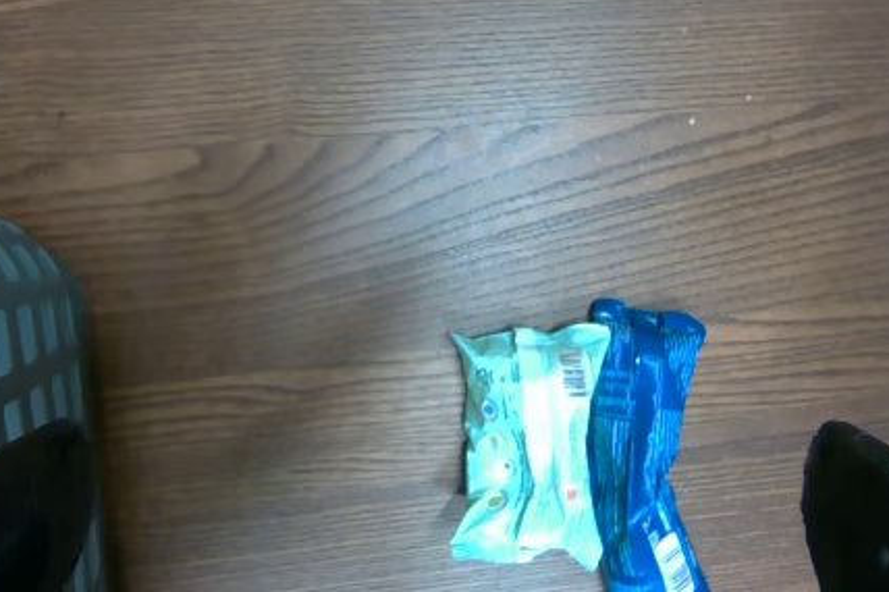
Counting only the direction the gripper points, the blue packet at (636, 453) is ahead of the jaw tips by 191 millimeters.
To be level with the teal packet at (530, 370), the gripper must still advance 212 millimeters.
The left/right displacement of the teal packet at (530, 370) relative to the tool tip is 48 millimeters to the right.
